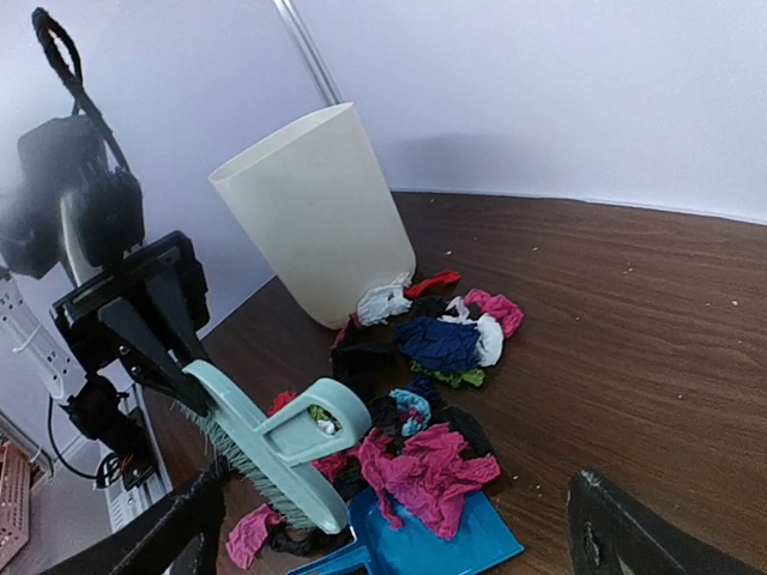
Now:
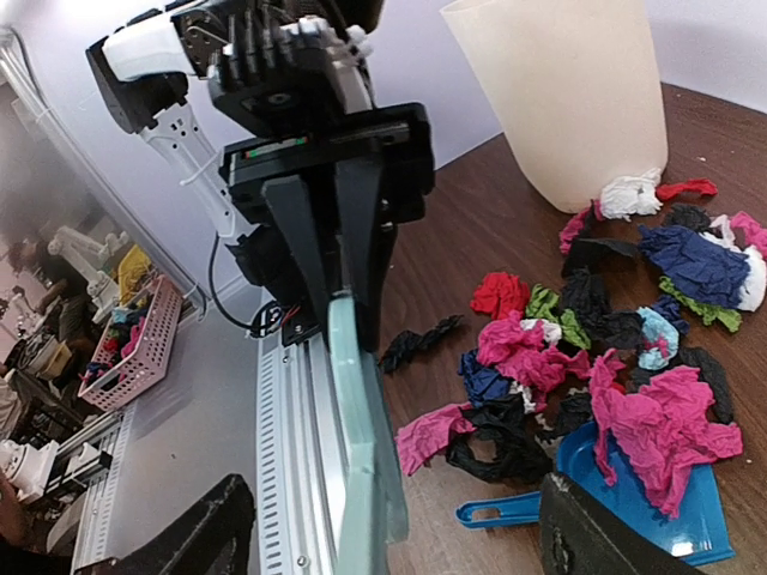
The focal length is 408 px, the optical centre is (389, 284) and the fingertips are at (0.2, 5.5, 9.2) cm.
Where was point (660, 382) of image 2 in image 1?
[414, 442]
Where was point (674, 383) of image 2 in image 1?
[426, 440]
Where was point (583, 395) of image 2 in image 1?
[354, 469]
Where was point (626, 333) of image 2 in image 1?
[383, 413]
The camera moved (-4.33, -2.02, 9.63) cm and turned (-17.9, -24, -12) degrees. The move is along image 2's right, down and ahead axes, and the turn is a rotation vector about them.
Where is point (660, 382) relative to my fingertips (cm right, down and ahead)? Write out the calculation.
Match in image 1: (414, 442)
Lens distortion: too large to triangulate
Estimated depth: about 23.4 cm
Right of the camera: about 18.9 cm
Down from the camera: about 6.8 cm
Offset = (right, down, depth) - fingertips = (18.9, 6.8, 23.4) - (0.2, 5.5, 9.2) = (18.7, 1.3, 14.2) cm
Is that point where the fingertips would close? no
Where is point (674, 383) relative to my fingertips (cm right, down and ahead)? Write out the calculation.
Match in image 1: (426, 440)
Lens distortion: too large to triangulate
Estimated depth: about 23.2 cm
Right of the camera: about 20.0 cm
Down from the camera: about 7.0 cm
Offset = (right, down, depth) - fingertips = (20.0, 7.0, 23.2) - (0.2, 5.5, 9.2) = (19.8, 1.5, 14.0) cm
Is that point where the fingertips would close? no
